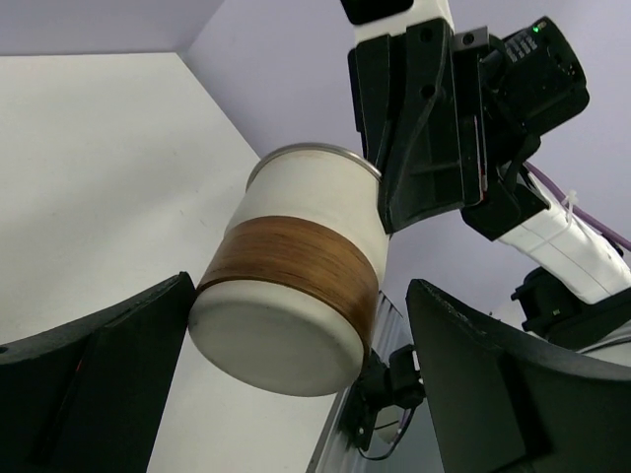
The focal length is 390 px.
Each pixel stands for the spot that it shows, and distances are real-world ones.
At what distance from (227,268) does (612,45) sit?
76.5 centimetres

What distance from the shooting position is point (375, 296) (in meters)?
0.147

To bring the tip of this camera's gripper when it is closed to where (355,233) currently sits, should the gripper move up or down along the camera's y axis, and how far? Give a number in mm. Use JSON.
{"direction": "up", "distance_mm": 20}

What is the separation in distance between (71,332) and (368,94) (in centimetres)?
17.9

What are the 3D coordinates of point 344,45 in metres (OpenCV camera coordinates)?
(0.059, -0.374, 0.743)

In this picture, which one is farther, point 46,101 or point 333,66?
point 333,66

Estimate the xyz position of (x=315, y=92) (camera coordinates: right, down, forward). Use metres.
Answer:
(0.002, -0.305, 0.800)

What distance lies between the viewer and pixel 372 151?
7.41 inches

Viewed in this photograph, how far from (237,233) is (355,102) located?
130 millimetres

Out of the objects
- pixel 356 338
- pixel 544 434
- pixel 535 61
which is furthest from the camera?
pixel 535 61

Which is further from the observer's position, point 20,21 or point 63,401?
point 20,21

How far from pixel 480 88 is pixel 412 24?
53mm

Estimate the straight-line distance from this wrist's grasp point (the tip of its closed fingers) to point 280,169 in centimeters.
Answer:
5.1

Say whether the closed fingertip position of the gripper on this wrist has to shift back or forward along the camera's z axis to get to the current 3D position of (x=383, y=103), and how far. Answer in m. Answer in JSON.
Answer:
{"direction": "forward", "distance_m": 0.054}

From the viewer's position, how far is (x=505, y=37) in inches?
10.65

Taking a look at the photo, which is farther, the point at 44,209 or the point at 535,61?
the point at 44,209

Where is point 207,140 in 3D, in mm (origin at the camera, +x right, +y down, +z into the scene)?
(-206, -190, 743)

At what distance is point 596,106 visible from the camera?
647 millimetres

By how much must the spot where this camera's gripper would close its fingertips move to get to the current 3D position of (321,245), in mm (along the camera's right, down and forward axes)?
(9, -15, -15)

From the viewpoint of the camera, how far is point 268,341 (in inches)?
5.31

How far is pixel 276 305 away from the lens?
12.1 cm

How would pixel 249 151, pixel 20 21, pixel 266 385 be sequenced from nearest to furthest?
pixel 266 385 → pixel 20 21 → pixel 249 151

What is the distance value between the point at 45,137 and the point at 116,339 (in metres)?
0.523

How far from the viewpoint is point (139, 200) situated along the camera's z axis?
0.557 meters

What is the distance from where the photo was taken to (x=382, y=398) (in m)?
0.672

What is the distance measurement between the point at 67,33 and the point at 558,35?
2.042ft

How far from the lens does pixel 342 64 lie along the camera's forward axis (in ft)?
2.486
